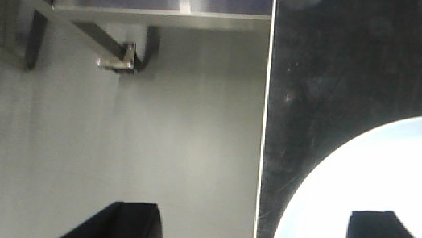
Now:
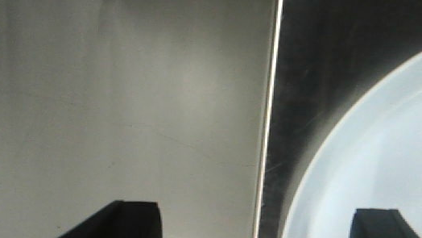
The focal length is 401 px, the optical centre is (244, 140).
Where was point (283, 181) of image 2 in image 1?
[270, 224]
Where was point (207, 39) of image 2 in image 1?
[211, 118]
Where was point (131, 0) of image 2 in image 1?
[144, 86]
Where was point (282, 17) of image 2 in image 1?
[267, 119]
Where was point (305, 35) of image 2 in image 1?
[281, 129]
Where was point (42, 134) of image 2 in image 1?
[56, 206]
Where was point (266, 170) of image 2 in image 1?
[259, 217]
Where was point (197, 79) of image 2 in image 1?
[202, 153]
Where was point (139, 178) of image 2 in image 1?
out of view
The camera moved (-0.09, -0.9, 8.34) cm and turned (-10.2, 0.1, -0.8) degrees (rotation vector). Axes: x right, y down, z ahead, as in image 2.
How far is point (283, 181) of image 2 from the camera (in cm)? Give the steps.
Same point in image 1: (270, 224)
Lens distortion: small
With the camera's turn undone = (270, 224) rotated by (10.2, -0.1, 0.8) degrees = (268, 152)
Shift in y = 152 - 181 = -29 px
Pixels from centre = 152 - 140 = 12 px
Depth = (focal length * move down - pixels from centre * move ahead) / shift = (401 * (-0.9) - 12 * 8.34) / (-29) = (-360.9 - 100.08) / (-29) = -460.98 / (-29) = 15.9 cm
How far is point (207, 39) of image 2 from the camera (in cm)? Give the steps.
Same point in image 1: (211, 118)
Lens distortion: small
With the camera's turn undone = (211, 118) rotated by (10.2, -0.1, 0.8) degrees = (210, 44)
Shift in y = 44 - 39 = 5 px, too small to triangulate
Depth by eye ≈ 99.8 cm
